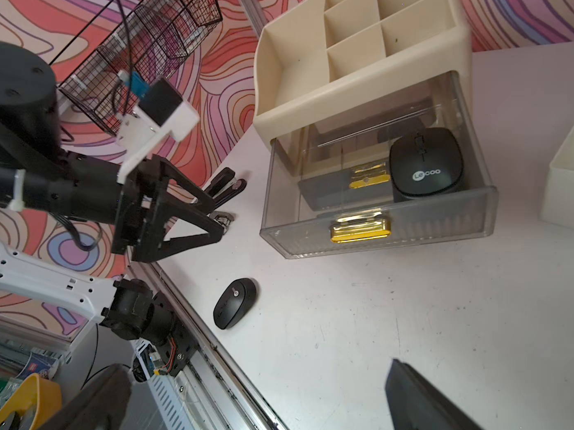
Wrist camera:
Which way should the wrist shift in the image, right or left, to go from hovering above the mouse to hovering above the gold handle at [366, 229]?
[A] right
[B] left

[A]

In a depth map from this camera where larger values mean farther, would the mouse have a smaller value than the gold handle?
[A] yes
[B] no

[B]

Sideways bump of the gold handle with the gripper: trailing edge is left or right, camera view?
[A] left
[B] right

[A]

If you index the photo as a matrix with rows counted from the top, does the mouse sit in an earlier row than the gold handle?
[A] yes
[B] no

[B]

